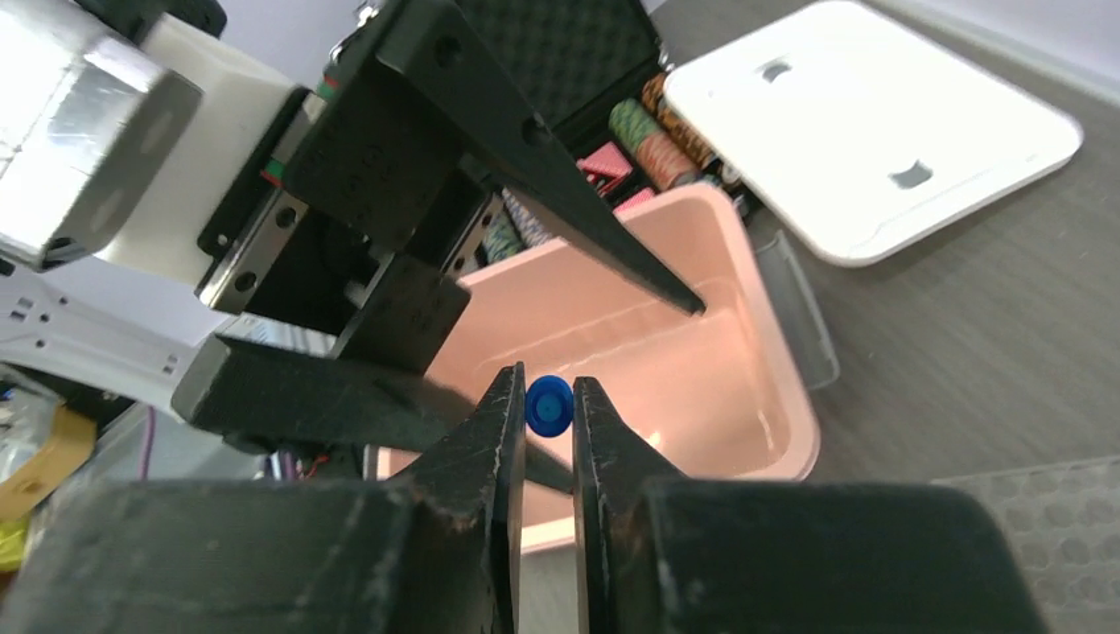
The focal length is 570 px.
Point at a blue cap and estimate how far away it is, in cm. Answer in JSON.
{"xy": [550, 408], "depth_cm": 12.8}
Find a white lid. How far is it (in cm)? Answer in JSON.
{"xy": [876, 138], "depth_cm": 48.6}
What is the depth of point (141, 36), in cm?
10.9
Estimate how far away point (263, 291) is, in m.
0.16
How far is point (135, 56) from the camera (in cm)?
10.4
